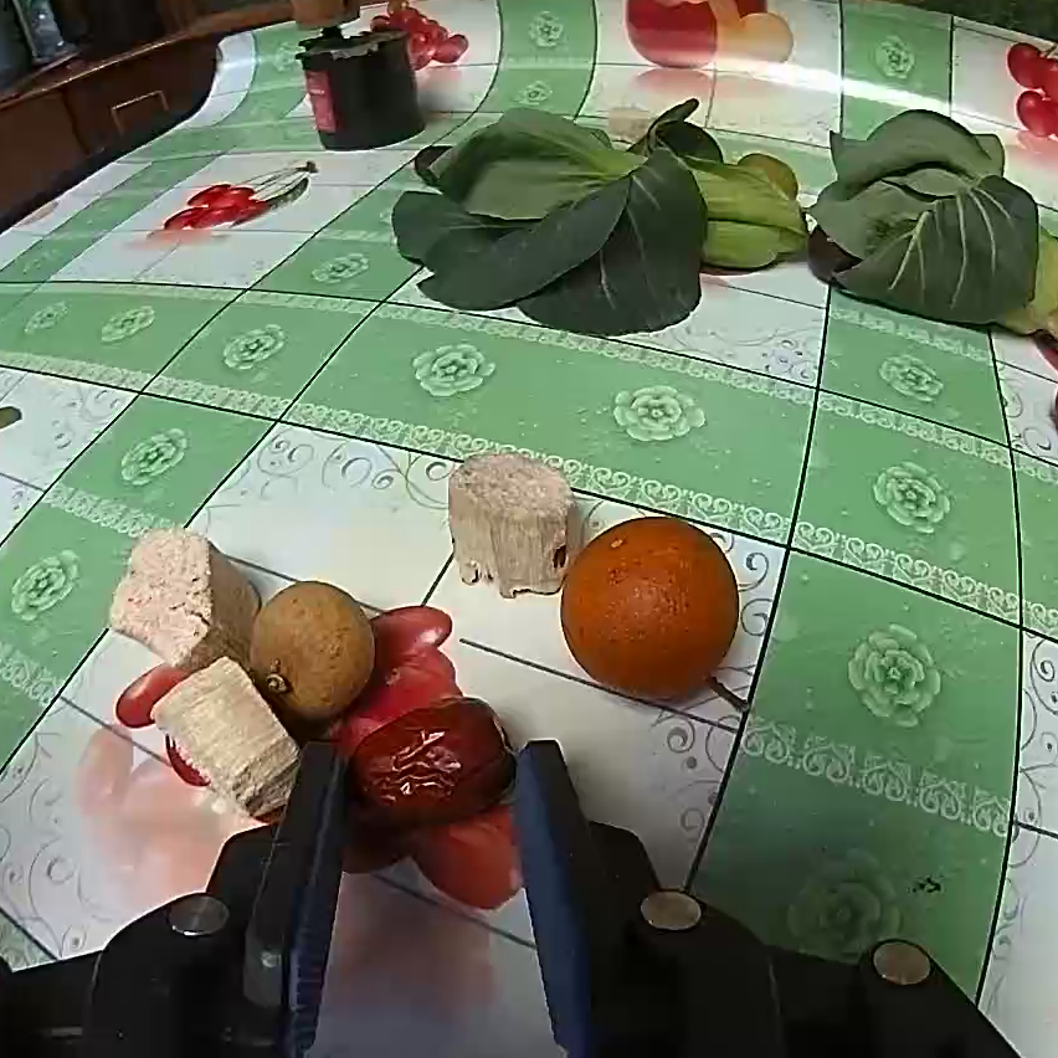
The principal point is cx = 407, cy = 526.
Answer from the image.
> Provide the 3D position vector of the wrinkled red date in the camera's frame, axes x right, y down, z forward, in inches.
(0.1, 1.2, 4.6)
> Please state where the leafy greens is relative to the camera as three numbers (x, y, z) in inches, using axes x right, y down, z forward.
(1.7, -4.2, 8.5)
